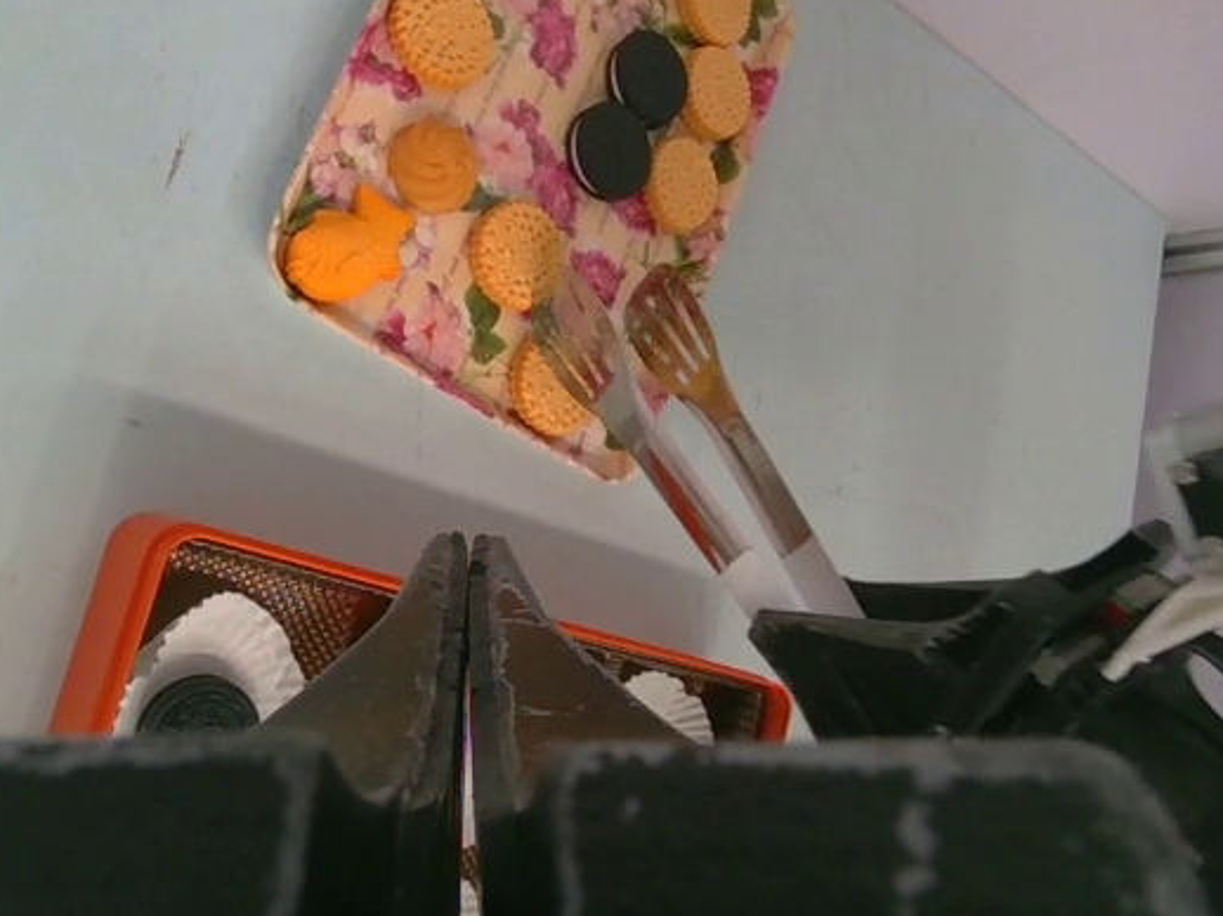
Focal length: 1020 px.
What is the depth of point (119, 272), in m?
0.370
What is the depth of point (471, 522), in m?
0.456
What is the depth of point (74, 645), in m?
0.363
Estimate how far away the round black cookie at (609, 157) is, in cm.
48.4
